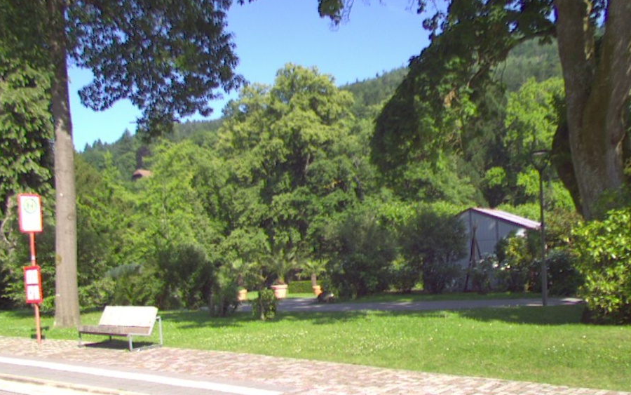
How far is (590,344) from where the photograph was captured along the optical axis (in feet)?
31.6

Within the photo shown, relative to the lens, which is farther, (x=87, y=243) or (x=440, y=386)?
(x=87, y=243)

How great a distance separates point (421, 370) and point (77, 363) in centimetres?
580

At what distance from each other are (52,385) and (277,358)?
336 cm

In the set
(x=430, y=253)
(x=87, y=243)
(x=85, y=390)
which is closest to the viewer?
(x=85, y=390)

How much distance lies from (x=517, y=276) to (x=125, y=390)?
69.2 feet

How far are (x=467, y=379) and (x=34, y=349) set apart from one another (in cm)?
909

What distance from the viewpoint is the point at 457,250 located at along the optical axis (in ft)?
91.7

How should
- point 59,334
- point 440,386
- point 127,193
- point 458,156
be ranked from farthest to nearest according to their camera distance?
1. point 127,193
2. point 59,334
3. point 458,156
4. point 440,386

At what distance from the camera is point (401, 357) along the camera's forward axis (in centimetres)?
1028

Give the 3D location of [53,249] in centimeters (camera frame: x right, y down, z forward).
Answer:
(-800, 153, 2111)

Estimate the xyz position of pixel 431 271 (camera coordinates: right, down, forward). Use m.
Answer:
(4.65, 2.89, 28.21)

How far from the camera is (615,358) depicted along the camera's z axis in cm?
900

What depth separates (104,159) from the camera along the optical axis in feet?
128

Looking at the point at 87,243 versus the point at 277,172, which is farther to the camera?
the point at 277,172

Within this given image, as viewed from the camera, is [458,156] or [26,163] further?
[26,163]

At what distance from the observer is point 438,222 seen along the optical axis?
91.9 feet

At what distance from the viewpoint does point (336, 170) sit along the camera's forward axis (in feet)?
237

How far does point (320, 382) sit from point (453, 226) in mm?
20645

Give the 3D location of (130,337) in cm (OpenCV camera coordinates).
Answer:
(-328, 239, 1211)

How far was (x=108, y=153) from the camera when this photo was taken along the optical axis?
39.1 m

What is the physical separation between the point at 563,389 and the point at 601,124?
6.23 m

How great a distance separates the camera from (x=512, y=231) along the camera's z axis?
28.3m
